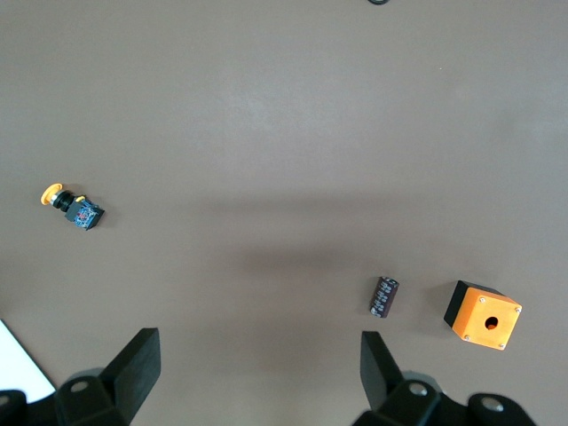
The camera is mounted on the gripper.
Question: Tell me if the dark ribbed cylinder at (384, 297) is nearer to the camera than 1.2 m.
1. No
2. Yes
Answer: 2

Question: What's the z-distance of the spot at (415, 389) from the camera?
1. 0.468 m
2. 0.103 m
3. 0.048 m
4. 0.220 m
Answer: 2

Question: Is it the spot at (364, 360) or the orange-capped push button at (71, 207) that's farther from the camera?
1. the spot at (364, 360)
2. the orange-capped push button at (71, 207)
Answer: 2

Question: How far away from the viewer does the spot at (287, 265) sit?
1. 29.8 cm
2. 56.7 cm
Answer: 2

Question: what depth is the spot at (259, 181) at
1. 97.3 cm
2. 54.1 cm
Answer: 2

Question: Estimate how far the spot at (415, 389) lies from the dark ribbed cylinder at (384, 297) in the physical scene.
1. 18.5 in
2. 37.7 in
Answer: 1

